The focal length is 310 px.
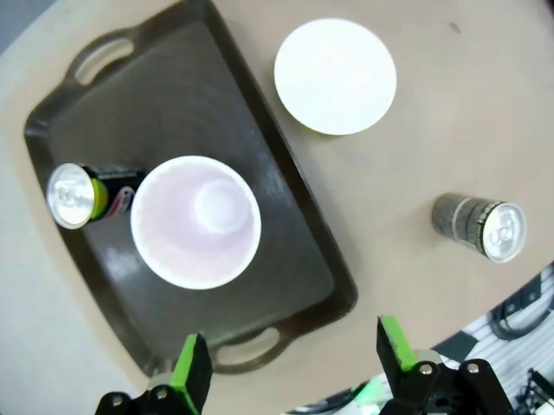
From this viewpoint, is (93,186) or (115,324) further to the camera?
(115,324)

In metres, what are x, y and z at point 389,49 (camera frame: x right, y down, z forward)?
(0.126, -0.181, 0.301)

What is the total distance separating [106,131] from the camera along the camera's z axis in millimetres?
318

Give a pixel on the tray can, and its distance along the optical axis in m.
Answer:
(86, 194), 0.211 m

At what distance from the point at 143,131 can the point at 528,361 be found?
898 mm

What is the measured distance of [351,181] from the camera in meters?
0.324

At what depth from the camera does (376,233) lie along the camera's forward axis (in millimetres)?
332

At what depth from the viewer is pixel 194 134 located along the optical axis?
31.7cm

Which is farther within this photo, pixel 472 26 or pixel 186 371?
pixel 472 26

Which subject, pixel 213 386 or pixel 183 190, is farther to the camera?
pixel 213 386

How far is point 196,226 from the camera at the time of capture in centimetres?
32.4

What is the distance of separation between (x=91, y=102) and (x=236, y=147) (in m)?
0.191

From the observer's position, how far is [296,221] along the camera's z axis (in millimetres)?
329

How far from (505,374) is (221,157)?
29.82 inches

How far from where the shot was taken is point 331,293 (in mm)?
341

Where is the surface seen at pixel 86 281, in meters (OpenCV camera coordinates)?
(-0.229, 0.083, 0.324)

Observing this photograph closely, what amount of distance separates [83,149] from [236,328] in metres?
0.282

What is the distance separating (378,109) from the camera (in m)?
0.265
